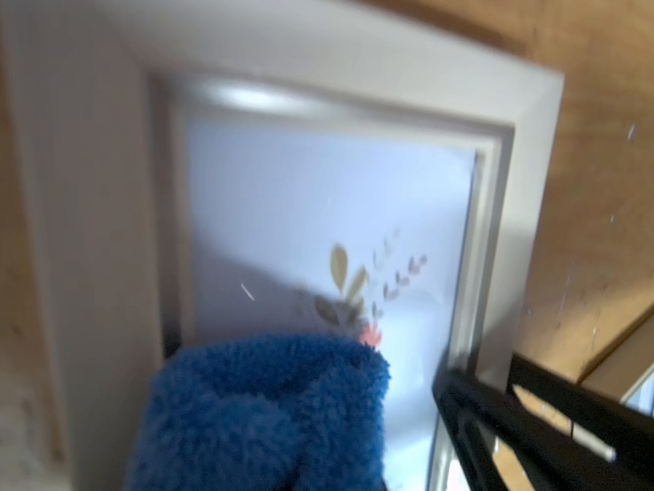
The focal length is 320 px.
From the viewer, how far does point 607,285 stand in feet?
0.70

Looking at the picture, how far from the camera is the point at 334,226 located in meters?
0.09

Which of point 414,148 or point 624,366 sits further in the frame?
point 624,366

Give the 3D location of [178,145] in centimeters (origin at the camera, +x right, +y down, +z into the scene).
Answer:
(-3.2, -2.0, 6.8)

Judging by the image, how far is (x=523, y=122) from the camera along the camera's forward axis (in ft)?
0.34

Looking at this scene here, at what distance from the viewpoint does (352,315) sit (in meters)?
0.10

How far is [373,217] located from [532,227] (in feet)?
0.21

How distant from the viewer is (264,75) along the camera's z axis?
0.07 meters

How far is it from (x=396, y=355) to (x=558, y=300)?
127 mm

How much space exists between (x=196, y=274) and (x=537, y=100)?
114mm

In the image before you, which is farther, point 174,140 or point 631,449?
point 631,449

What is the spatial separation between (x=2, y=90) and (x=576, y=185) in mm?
216

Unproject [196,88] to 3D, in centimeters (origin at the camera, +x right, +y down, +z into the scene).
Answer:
(-2.7, -3.0, 6.5)

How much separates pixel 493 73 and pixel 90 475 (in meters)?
0.14

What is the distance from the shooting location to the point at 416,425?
0.425 ft

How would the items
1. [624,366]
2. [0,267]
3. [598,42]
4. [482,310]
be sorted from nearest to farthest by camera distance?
[0,267] < [482,310] < [598,42] < [624,366]

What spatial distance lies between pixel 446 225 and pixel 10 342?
119 mm

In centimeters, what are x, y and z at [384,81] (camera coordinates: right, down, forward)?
(1.4, -3.8, 8.1)

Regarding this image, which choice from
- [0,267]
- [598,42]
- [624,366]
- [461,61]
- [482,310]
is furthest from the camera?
[624,366]

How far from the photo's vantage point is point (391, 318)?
0.358 ft

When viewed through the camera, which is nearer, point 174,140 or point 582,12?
point 174,140

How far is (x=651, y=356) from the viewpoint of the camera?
241mm

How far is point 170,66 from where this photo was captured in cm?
6.1
